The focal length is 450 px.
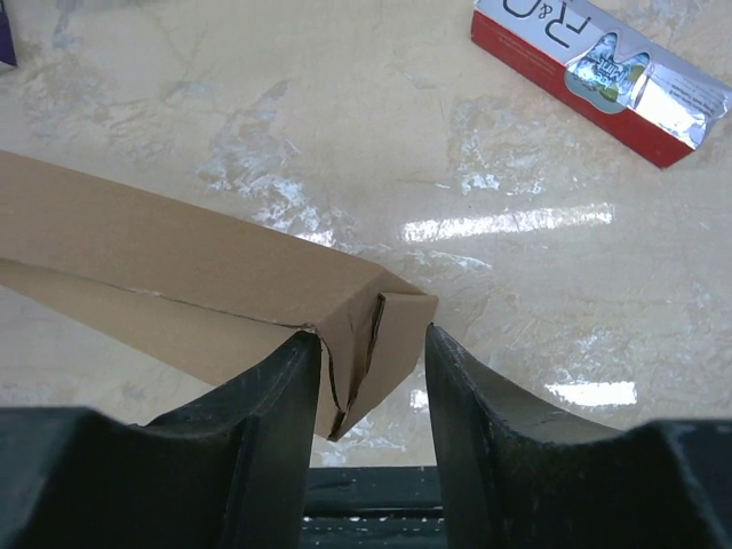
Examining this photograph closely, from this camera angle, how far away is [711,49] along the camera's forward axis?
0.33 meters

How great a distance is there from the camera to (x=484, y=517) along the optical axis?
70 millimetres

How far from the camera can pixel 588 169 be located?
34.8 cm

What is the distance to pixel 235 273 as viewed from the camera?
0.563ft

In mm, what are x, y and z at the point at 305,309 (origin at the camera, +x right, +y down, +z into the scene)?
(-24, 10, 157)

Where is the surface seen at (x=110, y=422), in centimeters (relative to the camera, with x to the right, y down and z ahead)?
(-2.2, 1.2, 3.8)

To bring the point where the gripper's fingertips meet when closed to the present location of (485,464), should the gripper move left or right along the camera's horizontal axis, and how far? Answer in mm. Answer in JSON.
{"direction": "right", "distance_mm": 18}

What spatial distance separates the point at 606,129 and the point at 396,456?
1.008ft

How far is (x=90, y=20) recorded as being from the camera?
0.43 meters

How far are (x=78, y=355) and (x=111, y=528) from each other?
46.9 centimetres

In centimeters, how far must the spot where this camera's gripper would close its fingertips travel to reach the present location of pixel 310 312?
2.3

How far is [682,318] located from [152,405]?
1.472ft

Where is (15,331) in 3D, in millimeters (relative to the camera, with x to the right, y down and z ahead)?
(-355, 49, 439)

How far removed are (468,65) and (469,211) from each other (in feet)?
0.39

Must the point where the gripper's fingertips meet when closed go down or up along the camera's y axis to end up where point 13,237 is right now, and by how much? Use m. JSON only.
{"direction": "up", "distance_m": 0.035}

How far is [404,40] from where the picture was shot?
0.38 m

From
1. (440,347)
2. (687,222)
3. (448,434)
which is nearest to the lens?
(448,434)

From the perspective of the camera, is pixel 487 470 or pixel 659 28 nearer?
pixel 487 470

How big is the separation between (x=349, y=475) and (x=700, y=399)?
0.28 meters

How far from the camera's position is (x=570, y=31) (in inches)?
12.33

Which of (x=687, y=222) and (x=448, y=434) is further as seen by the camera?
(x=687, y=222)

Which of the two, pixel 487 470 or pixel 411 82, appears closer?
pixel 487 470

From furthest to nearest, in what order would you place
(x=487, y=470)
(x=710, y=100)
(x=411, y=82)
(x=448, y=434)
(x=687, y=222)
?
(x=411, y=82)
(x=687, y=222)
(x=710, y=100)
(x=448, y=434)
(x=487, y=470)

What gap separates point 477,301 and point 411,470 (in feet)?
0.49

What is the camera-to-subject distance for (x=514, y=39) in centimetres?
32.6

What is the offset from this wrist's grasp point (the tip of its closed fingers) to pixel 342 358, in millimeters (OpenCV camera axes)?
(-11, 11, 19)

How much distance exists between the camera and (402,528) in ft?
1.20
